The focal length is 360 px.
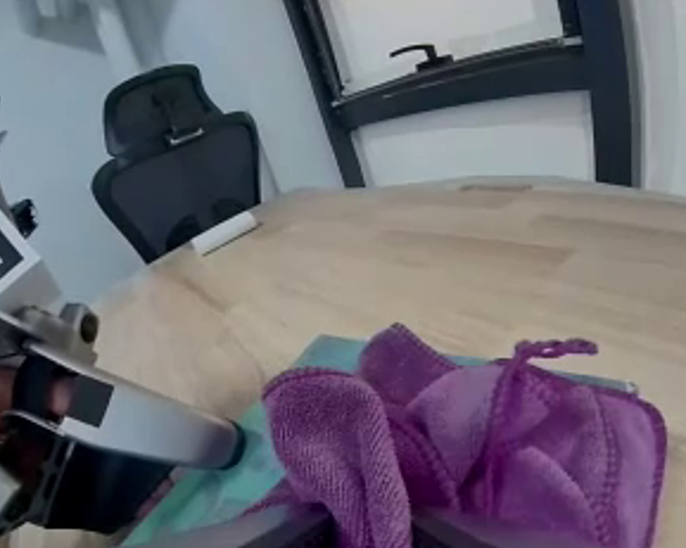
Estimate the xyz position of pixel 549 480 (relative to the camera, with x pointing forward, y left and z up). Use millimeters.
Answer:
(89, -64, -63)

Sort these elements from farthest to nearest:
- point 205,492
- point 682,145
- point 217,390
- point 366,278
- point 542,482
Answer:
1. point 682,145
2. point 366,278
3. point 217,390
4. point 205,492
5. point 542,482

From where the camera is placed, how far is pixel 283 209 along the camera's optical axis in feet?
2.674

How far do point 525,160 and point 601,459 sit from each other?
0.863 metres

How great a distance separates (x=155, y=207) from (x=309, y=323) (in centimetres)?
77.8

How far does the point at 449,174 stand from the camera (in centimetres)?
101.0

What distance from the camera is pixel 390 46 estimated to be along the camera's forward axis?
0.955 metres

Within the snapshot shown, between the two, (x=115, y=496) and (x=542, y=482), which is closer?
(x=542, y=482)

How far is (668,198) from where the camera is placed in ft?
0.991

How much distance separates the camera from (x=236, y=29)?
1.004m

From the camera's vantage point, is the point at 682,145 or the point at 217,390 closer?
the point at 217,390

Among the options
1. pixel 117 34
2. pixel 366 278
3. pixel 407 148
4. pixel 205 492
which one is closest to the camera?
pixel 205 492

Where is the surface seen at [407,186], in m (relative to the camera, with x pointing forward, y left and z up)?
(0.639, -0.113, 0.160)

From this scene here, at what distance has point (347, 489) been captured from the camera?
0.090 m

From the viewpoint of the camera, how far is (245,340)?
329mm

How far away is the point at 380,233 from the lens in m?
0.460

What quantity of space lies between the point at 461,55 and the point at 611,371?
0.898m

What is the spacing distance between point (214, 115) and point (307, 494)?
1061 millimetres

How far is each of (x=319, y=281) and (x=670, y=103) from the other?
716 mm

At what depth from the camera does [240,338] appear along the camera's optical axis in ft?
1.098

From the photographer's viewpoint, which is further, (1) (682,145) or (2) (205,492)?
(1) (682,145)

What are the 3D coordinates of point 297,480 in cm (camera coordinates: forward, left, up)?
(9.6, 1.5, -6.1)

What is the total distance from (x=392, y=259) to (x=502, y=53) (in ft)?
2.091
